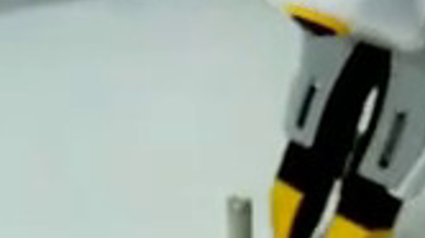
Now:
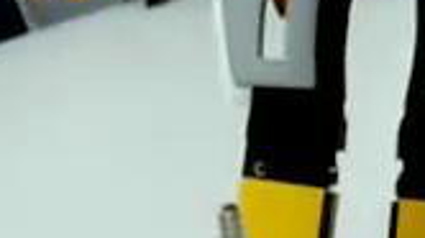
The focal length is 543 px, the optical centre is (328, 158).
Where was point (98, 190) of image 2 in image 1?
[223, 118]
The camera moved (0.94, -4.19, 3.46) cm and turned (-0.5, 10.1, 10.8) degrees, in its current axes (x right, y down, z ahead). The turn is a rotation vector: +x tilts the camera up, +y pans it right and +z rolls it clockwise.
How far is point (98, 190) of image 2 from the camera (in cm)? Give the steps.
Match in image 1: (223, 118)
Lens distortion: too large to triangulate
Depth ≈ 43.9 cm
